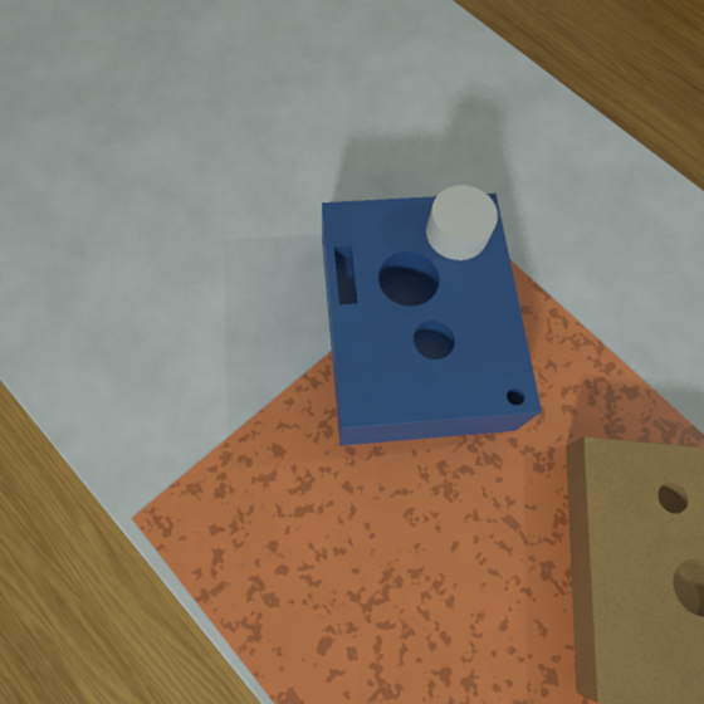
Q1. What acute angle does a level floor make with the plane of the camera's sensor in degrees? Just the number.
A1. 20

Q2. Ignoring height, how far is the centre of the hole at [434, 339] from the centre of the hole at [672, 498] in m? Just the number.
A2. 0.22

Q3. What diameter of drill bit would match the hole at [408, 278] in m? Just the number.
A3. 0.05

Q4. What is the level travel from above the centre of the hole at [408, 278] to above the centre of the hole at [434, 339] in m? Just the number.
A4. 0.06

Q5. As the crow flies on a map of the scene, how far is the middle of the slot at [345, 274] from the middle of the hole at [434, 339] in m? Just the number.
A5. 0.09

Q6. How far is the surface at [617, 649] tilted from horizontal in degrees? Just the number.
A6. 0

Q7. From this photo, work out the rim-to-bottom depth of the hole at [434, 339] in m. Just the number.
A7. 0.02

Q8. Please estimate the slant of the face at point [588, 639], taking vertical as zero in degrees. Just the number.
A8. 1

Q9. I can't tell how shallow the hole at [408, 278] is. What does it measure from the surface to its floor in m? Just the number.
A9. 0.04

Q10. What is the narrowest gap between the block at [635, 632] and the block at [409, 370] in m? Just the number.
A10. 0.04

